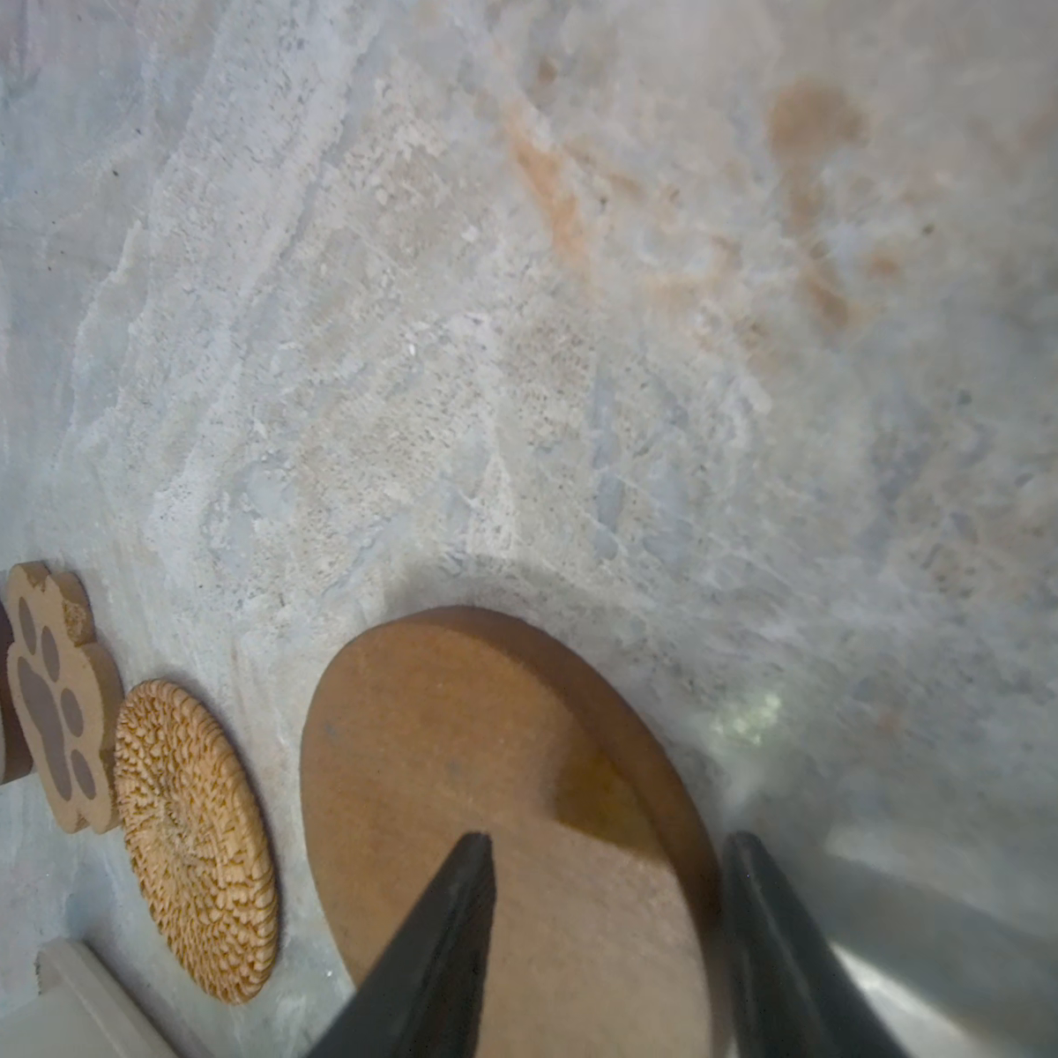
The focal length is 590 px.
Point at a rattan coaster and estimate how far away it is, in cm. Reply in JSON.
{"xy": [197, 846], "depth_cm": 20.1}
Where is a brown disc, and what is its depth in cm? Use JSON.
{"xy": [467, 729], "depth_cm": 11.1}
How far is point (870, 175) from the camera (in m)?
0.074
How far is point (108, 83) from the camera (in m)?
0.174
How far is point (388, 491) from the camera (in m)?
0.131
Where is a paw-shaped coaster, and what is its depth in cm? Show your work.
Location: (62, 670)
Edge pixels: (31, 562), (107, 830)
Span in pixels = sqrt((107 - 31)**2 + (830 - 562)**2) = 279 px
True span ~ 11.3 cm
Depth = focal length * true span / span in pixels = 590 * 11.3 / 279 = 23.9 cm
